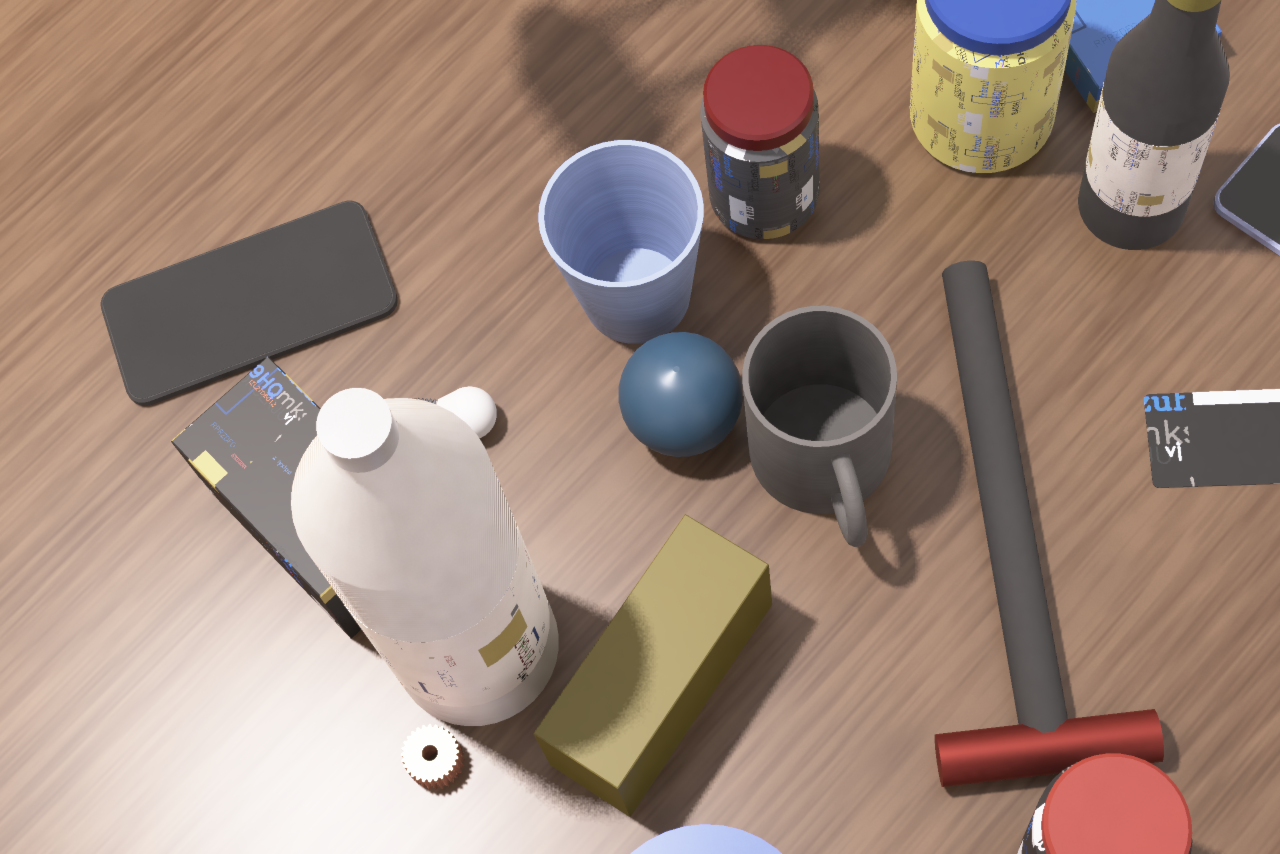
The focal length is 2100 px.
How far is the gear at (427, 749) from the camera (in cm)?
108.5
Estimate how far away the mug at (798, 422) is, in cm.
106.4
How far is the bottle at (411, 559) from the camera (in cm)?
93.6
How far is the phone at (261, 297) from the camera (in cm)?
118.6
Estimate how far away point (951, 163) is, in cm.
118.6
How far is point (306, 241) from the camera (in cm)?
120.4
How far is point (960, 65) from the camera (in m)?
1.092
